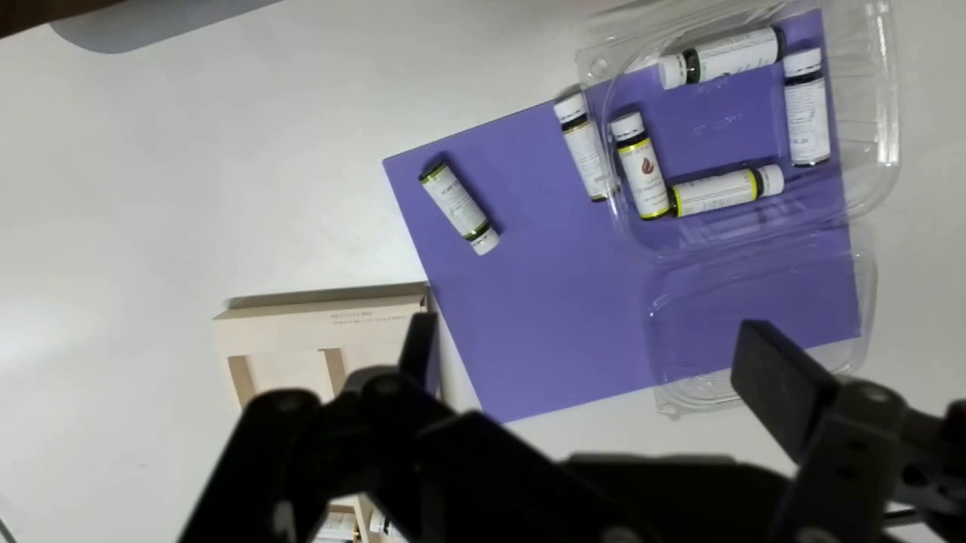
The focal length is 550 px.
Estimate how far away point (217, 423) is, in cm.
54.1
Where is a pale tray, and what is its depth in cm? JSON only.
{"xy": [302, 332], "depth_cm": 46.9}
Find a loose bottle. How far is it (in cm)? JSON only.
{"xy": [459, 207], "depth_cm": 42.9}
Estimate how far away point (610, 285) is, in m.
0.47
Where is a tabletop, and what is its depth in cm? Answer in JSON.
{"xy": [188, 174], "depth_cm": 45.3}
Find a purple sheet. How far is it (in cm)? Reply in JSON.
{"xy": [539, 302], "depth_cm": 47.6}
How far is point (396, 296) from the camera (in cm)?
48.0
